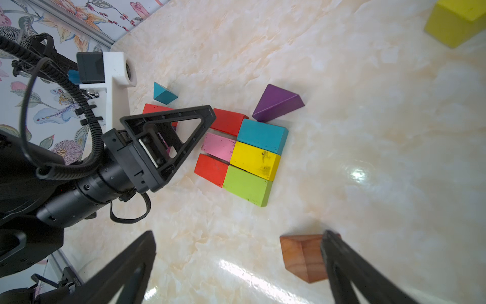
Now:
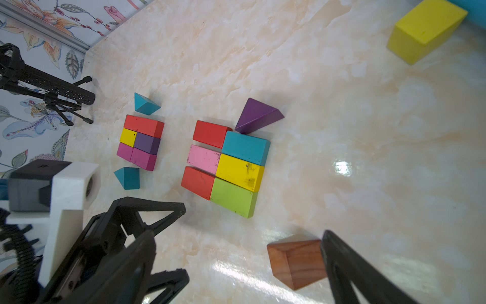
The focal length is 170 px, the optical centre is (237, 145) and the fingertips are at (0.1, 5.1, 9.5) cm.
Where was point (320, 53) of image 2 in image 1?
[346, 39]
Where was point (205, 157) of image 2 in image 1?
[220, 144]
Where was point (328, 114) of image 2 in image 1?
[352, 103]
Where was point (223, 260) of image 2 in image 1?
[233, 250]
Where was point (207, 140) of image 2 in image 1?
[222, 128]
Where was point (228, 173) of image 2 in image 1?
[243, 161]
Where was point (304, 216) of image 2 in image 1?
[321, 208]
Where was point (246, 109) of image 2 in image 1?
[265, 95]
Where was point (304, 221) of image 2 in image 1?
[321, 214]
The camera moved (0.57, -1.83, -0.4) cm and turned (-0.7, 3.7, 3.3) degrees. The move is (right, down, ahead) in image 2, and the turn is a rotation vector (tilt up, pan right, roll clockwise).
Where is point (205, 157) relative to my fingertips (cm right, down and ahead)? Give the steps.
Same point in image 1: (220, 144)
Lens distortion: small, but non-square pixels can throw off triangulation
Depth ≈ 24.7 cm
Right of the camera ≈ -4.6 cm
Down from the camera ≈ 1.6 cm
From the fingertips = (right, down, depth) - fingertips = (-4.6, 1.6, 24.7) - (0.1, 5.1, 9.5) = (-4.7, -3.5, 15.2) cm
Is that point where the fingertips would close? no
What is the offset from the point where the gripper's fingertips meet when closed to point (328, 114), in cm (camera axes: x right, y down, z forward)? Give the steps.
Same point in image 1: (352, 103)
Lens distortion: small
Corrected for the turn = (352, 103) rotated by (0.7, -3.7, -3.3) degrees = (334, 96)
Shift in y = 96 - 114 = -18 px
Pixels from centre = 96 - 145 = -49 px
Depth = (focal length × move down - pixels from centre × move ahead) / shift = (170 × (-1.83) - (-49) × (-0.4)) / (-18) = (-311.1 - 19.6) / (-18) = -330.7 / (-18) = 18.4 cm
Right of the camera ≈ 9.8 cm
Down from the camera ≈ -3.1 cm
From the fingertips = (right, down, depth) - fingertips = (9.8, -3.1, 18.4) - (0.1, 5.1, 9.5) = (9.7, -8.2, 8.9) cm
Is that point where the fingertips would close? no
